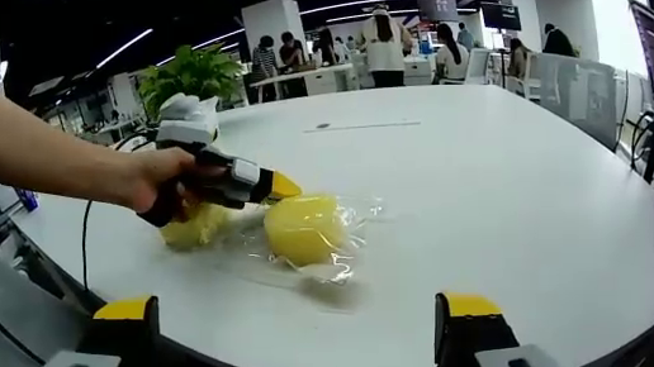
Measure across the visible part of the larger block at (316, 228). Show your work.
True size: about 8.3 cm
Edge pixels: (265, 235), (348, 225)
Size in the image = sqrt((348 - 265)^2 + (235 - 225)^2) = 84 px
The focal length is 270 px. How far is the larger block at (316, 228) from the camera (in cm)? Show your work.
Depth = focal length * true size / size in the image = 270 * 8.3 / 84 = 26.7 cm
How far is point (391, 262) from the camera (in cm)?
22.9
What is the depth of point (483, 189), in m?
0.29
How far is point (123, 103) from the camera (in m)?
5.16
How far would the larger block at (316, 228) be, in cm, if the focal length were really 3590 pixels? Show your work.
Depth = focal length * true size / size in the image = 3590 * 8.3 / 84 = 354.7 cm
